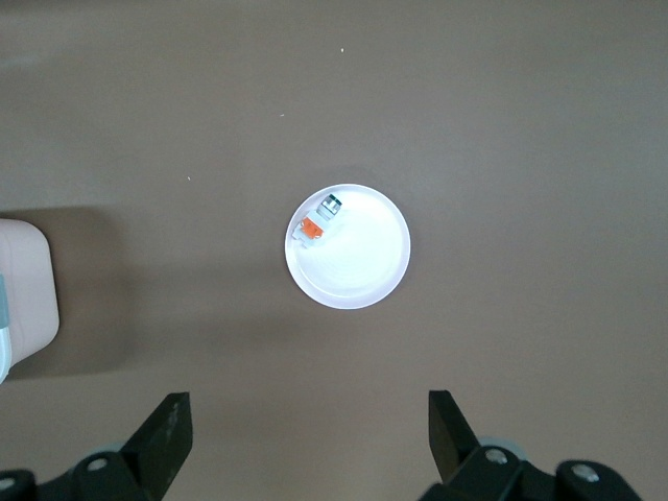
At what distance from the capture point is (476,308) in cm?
62.2

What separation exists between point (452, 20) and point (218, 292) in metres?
0.53

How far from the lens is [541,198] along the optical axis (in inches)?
23.96

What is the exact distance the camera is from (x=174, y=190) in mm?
602

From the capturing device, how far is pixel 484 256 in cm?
61.5

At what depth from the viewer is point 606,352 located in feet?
2.06

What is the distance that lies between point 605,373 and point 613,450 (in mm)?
129

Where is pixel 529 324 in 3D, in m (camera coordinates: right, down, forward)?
(0.300, 0.112, 0.624)

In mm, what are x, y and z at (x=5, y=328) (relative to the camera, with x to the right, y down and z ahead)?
(-389, 89, 470)

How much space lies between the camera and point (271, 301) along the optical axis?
61.8 cm

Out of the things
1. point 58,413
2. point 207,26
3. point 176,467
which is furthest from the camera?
point 58,413

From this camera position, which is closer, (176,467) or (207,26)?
(176,467)

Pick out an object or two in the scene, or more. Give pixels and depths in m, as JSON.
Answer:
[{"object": "pink plate", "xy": [360, 266], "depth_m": 0.612}]

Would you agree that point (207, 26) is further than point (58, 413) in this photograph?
No

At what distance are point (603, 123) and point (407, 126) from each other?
0.30 metres

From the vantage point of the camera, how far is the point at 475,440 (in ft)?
0.38

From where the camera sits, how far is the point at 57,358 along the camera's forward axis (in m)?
0.62

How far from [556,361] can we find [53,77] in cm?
87.4
